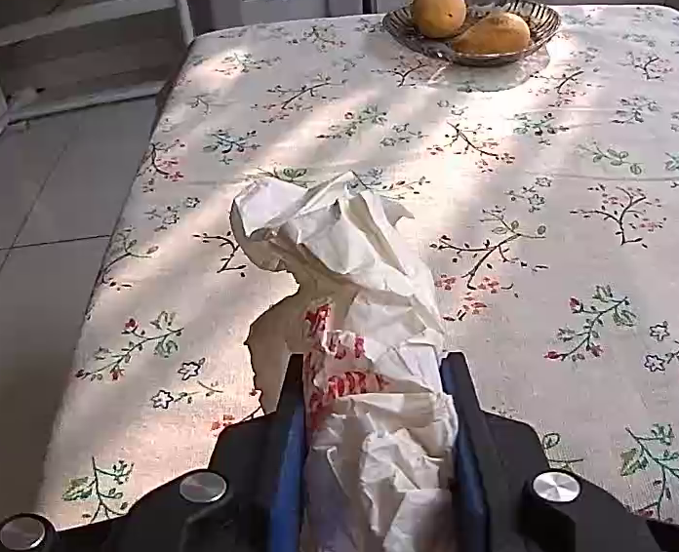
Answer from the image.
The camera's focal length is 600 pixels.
Estimate depth: the spot at pixel x=553, y=233. Measure in centimetres. No need to be exact. 29
Camera-wise, the spot at pixel x=538, y=321 or the spot at pixel x=345, y=81, which is closer? spot at pixel x=538, y=321
What distance is the spot at pixel x=49, y=325 from the camera at? Measure in centimetres. No need to be exact. 90
Estimate the distance that separates the spot at pixel x=517, y=164 and the spot at pixel x=553, y=233. Measure in centimetres. No need to be exact. 6
